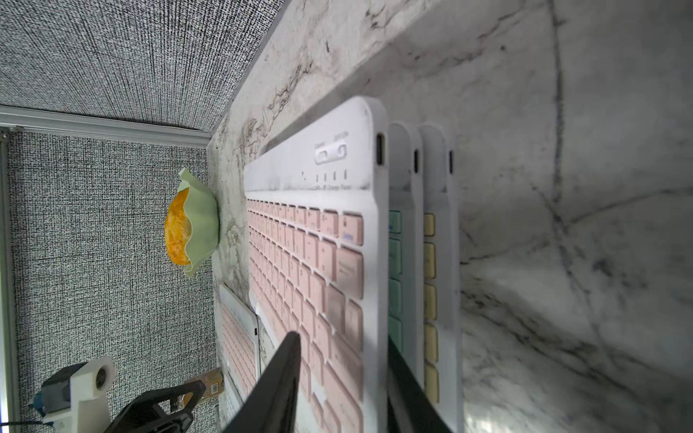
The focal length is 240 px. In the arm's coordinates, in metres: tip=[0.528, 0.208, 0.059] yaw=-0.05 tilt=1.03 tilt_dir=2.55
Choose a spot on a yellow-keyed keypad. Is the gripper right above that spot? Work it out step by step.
Yellow-keyed keypad: at (429, 289)
Where the gripper would land: (339, 348)
Error right in the picture ≈ 0.014 m
Error up in the picture ≈ 0.019 m
Picture right, in the arm's axes = (cos(yaw), sin(yaw)) = (cos(-0.05), sin(-0.05)) = (0.999, -0.050)
Picture up, in the arm's axes = (-sin(yaw), cos(yaw)) = (0.050, 0.999)
Move = error right * picture right + error up * picture up = 0.014 * (0.999, -0.050) + 0.019 * (0.050, 0.999) = (0.015, 0.018) m
New position = tip + move = (0.528, 0.208) + (0.015, 0.018) = (0.543, 0.226) m
Length of the move = sqrt(0.015^2 + 0.018^2) = 0.023 m
Lined up (within 0.02 m)? 0.023 >= 0.02, so no
